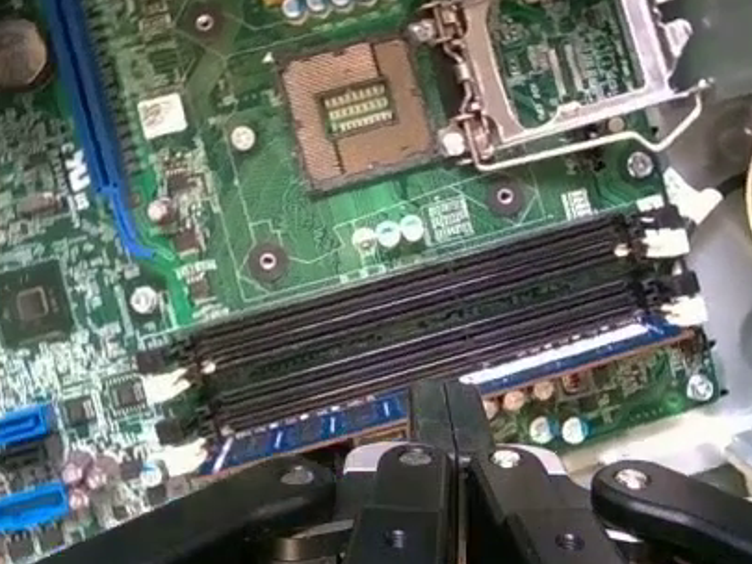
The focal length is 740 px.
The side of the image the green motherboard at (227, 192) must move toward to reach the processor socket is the right.
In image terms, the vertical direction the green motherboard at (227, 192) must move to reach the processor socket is up.
